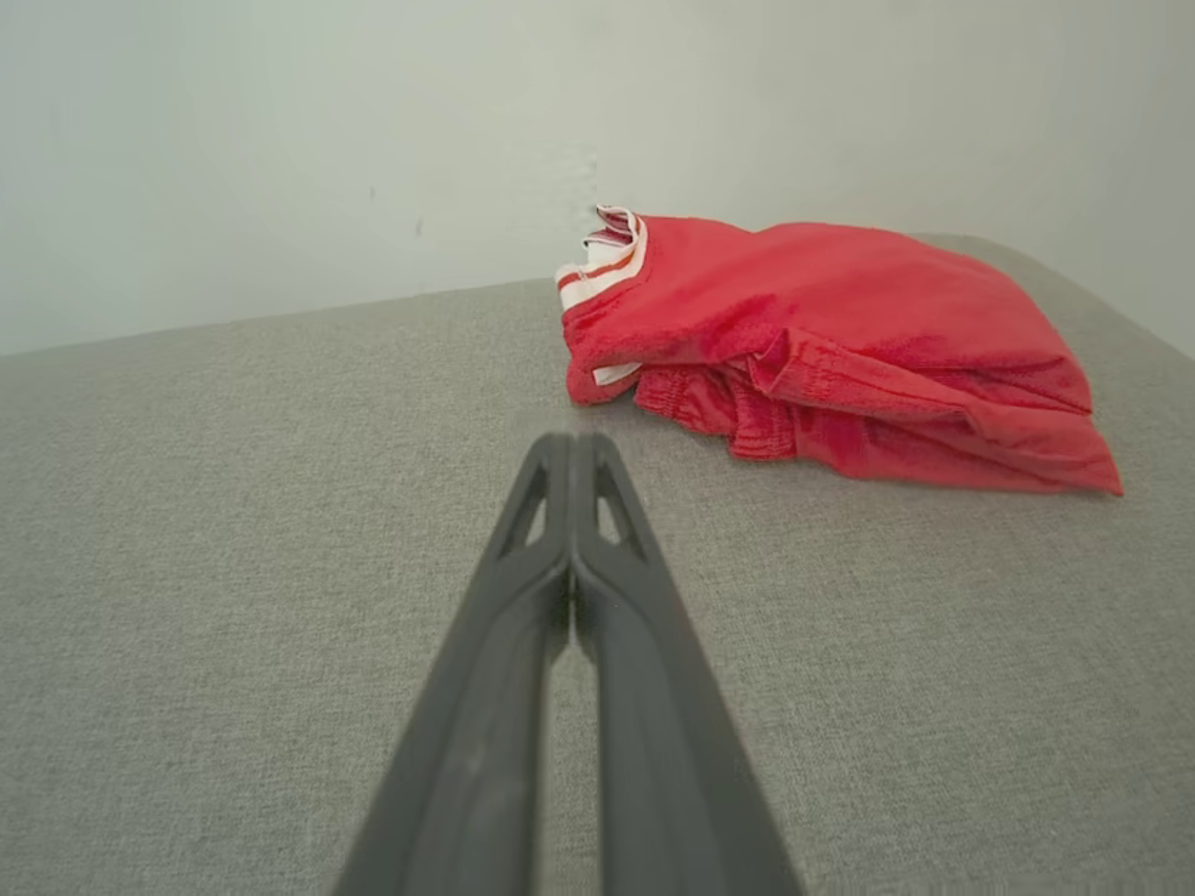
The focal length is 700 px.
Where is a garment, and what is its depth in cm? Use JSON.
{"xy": [826, 337], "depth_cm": 26.0}
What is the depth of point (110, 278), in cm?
59.2
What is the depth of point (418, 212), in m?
0.58
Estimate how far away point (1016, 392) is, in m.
0.26
